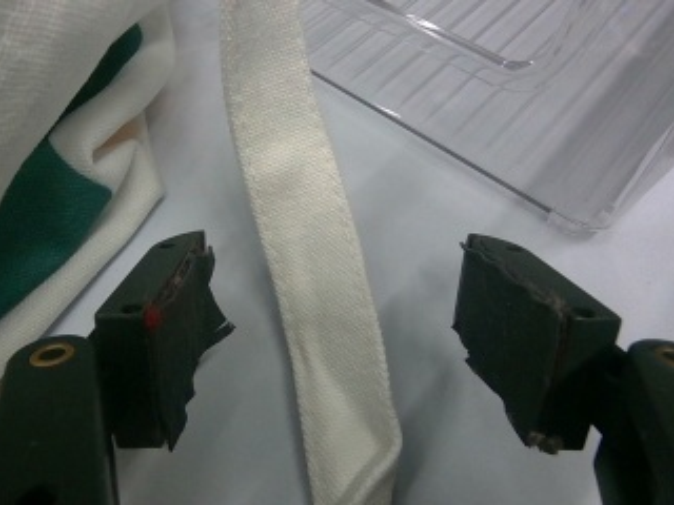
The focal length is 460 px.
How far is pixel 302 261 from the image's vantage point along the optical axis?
0.111 meters

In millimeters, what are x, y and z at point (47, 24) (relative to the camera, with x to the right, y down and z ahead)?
(-46, -36, 68)

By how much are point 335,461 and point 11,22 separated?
0.326 feet

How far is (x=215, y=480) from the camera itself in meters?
0.099

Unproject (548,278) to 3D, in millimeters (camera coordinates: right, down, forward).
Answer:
(35, 4, 80)

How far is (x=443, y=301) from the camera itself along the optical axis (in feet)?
0.405

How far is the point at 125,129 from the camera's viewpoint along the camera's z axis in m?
0.119

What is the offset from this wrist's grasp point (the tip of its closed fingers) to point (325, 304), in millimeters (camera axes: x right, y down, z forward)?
(-1, 5, -5)

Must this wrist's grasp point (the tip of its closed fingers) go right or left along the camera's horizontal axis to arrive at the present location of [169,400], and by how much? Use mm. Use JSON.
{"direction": "left", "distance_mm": 25}

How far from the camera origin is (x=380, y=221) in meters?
0.134

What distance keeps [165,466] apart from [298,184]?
72 millimetres

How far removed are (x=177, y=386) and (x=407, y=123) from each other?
11.4 centimetres

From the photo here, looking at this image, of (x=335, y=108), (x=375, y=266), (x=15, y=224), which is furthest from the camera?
(x=335, y=108)

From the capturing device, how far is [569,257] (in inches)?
5.19

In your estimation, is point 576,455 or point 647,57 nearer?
point 576,455

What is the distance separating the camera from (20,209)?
0.092 metres

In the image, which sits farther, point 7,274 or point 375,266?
point 375,266

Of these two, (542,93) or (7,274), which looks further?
(542,93)

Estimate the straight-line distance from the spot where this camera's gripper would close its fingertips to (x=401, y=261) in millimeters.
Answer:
24

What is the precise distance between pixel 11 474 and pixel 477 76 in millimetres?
170

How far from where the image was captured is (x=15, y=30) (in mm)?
63

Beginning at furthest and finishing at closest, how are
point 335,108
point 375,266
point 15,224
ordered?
point 335,108 → point 375,266 → point 15,224

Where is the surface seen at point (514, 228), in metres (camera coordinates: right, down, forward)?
(0.050, -0.007, 0.136)

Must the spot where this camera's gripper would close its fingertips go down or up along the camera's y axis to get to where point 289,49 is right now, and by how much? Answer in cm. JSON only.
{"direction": "up", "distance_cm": 5.4}

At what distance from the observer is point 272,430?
10.5 centimetres
